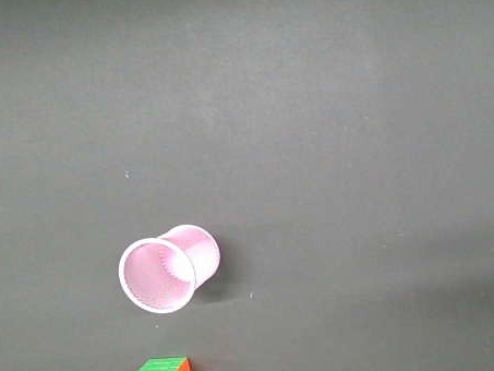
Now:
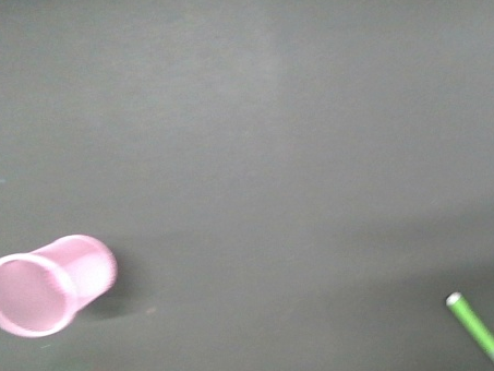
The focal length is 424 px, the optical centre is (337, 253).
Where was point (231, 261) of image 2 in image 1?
[327, 249]
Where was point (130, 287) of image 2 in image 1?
[233, 273]
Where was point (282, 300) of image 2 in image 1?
[374, 287]
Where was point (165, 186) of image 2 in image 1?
[269, 178]
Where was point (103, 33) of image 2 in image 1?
[220, 40]
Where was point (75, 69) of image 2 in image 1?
[195, 74]
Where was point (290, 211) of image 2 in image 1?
[385, 201]
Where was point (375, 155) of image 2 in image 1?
[469, 147]
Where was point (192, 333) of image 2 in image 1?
[288, 317]
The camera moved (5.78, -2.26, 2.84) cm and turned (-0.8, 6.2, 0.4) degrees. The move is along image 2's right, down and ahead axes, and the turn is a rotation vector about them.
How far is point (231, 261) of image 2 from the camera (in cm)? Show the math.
Match in image 1: (327, 249)
Lens distortion: small
With the camera's turn undone = (327, 249) rotated by (0.8, -6.2, -0.4) degrees = (281, 243)
Disparity in x = 281 - 231 = 50 px
Pixels from centre = 281 - 337 = -56 px
Depth = (focal length * move right - pixels from centre * move ahead) / disparity = (424 * 5.78 - (-56) * 2.84) / 50 = (2450.72 - (-159.04)) / 50 = 2609.76 / 50 = 52.2 cm
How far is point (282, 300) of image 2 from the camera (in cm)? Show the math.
Match in image 1: (374, 287)
Lens distortion: small
With the camera's turn undone = (374, 287) rotated by (0.8, -6.2, -0.4) degrees = (328, 281)
Disparity in x = 328 - 282 = 46 px
Pixels from centre = 328 - 337 = -9 px
Depth = (focal length * move right - pixels from centre * move ahead) / disparity = (424 * 5.78 - (-9) * 2.84) / 46 = (2450.72 - (-25.56)) / 46 = 2476.28 / 46 = 53.8 cm
